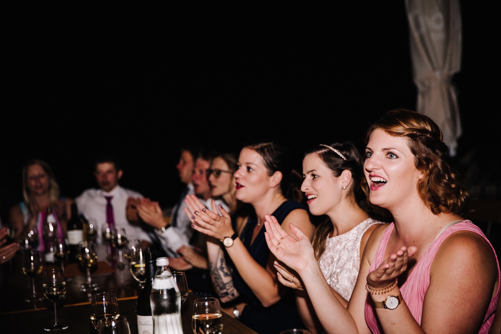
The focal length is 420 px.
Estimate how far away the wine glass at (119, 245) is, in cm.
294.7
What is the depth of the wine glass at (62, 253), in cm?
256.1
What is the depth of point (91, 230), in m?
3.50
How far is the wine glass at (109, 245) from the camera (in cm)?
325.6
